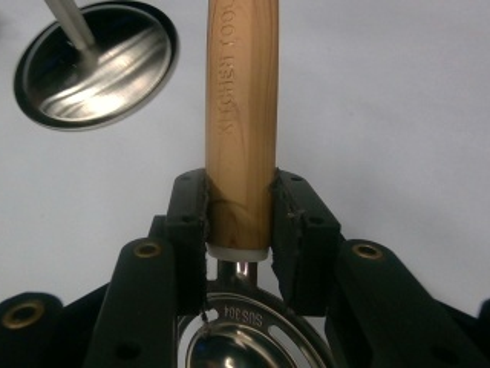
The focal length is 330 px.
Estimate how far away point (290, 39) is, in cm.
26.4
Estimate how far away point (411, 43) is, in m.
0.244
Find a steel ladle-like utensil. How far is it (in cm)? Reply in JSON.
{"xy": [95, 65], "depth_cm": 27.7}
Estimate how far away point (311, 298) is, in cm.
7.7
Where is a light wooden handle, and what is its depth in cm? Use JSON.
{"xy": [242, 34], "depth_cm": 9.5}
